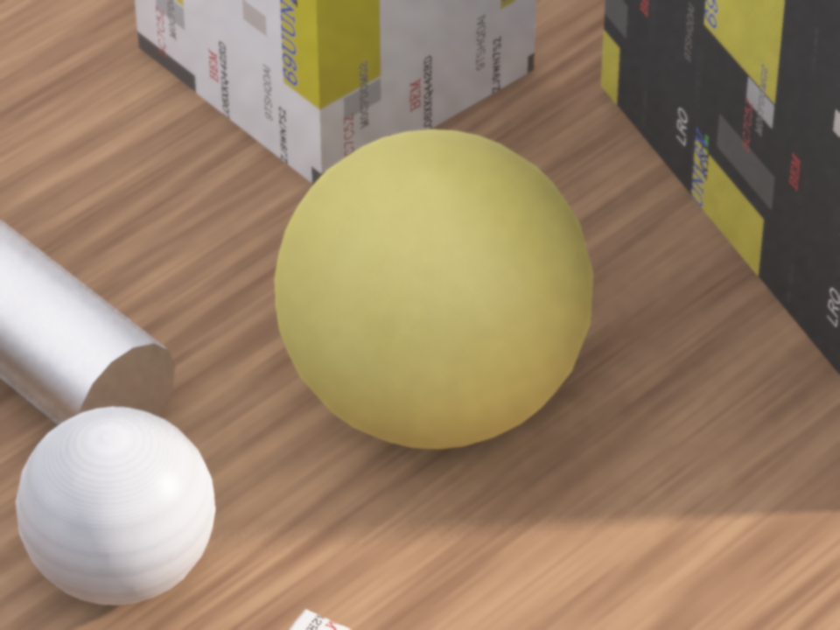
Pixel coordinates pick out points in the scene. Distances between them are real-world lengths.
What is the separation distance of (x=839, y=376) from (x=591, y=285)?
69 millimetres

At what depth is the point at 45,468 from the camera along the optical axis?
0.641 metres

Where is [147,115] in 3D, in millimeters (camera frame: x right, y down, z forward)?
(-65, -48, 772)

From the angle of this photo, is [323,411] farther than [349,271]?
Yes

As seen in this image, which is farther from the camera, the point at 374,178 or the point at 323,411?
the point at 323,411

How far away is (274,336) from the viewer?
718 mm

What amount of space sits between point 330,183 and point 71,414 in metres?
0.073

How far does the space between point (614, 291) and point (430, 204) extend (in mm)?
89

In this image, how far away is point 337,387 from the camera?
66.2cm

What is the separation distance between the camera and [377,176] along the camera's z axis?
658 mm

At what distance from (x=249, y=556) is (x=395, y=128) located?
131 mm

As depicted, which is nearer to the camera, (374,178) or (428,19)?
(374,178)

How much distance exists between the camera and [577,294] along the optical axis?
664 mm

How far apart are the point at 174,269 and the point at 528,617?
129 mm

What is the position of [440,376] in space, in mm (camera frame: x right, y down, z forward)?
(4, 12, 651)

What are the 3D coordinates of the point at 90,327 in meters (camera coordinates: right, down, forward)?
(-0.069, 0.003, 0.682)

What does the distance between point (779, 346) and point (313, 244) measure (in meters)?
0.117

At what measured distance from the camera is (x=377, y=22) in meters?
0.731

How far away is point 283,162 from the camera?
75.9 cm

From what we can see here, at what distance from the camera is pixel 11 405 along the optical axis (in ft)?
2.304

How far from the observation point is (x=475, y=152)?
0.663 m
